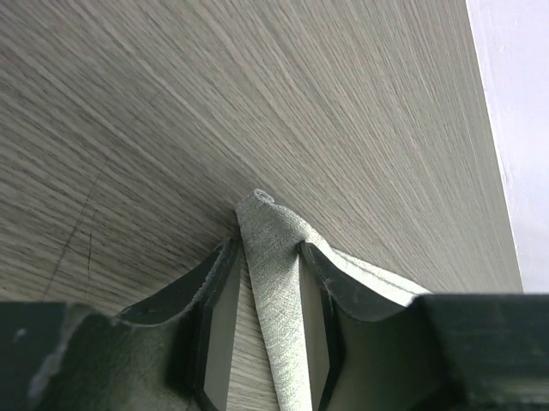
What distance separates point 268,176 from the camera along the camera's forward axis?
15.9 cm

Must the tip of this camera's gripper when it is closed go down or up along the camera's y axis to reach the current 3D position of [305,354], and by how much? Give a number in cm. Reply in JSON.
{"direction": "down", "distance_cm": 6.3}

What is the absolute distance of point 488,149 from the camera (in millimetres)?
350

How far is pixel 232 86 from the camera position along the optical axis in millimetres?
137

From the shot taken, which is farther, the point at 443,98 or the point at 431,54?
the point at 443,98

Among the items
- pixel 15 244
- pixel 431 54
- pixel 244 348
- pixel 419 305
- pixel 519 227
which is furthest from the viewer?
pixel 519 227

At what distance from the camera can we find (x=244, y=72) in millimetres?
139

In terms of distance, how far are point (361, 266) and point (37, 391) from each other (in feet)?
0.70

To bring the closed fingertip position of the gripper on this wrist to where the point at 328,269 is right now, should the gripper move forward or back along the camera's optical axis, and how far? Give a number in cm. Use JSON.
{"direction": "back", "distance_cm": 4.3}

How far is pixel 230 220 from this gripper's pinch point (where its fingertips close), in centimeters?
2.1

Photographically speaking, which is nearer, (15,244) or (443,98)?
(15,244)

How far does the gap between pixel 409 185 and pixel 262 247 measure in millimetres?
153

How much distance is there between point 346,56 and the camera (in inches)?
7.02

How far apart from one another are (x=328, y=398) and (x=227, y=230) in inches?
3.39

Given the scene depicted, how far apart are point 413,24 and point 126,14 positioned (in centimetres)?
18.2

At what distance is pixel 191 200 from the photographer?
13.5cm

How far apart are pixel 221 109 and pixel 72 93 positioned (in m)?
0.05

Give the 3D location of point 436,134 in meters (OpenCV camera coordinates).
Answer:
(0.127, -0.058, 0.264)

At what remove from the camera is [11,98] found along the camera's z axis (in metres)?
0.09

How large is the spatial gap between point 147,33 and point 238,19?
39mm

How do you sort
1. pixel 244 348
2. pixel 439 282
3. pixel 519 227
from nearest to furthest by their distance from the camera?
pixel 244 348 → pixel 439 282 → pixel 519 227

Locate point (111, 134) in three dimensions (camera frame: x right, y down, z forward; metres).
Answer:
(-0.054, -0.024, 0.111)

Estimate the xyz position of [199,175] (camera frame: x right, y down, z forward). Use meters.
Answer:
(-0.030, -0.013, 0.135)

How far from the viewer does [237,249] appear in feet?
0.45

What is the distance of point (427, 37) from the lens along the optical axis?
0.745 ft

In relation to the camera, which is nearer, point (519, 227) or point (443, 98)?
point (443, 98)

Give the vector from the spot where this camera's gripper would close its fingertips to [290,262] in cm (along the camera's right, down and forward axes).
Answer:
(1.0, 0.7, 0.6)
